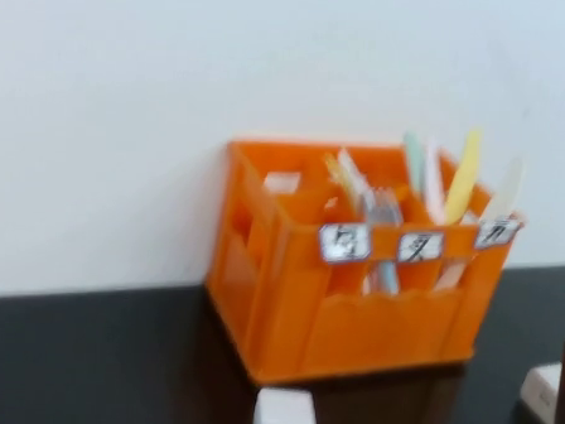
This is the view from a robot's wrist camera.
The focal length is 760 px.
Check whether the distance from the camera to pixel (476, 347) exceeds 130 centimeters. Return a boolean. false
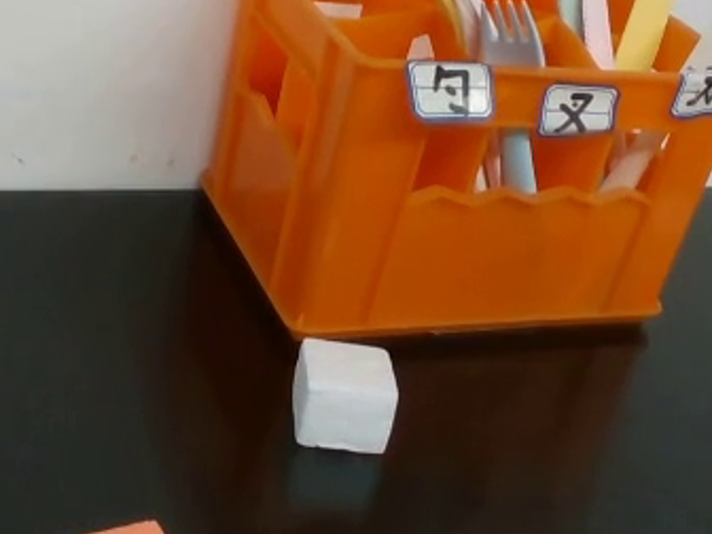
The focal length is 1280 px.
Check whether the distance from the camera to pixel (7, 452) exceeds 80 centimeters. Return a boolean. false
